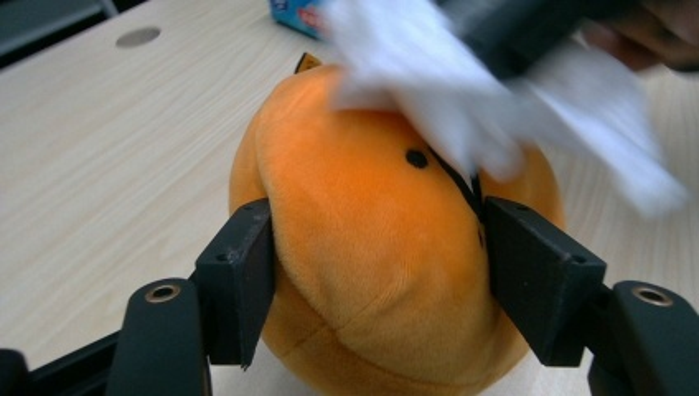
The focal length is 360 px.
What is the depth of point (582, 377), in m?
0.140
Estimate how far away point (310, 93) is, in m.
0.095
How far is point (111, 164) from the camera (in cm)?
26.0
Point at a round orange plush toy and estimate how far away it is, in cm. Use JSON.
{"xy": [389, 325], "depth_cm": 7.6}
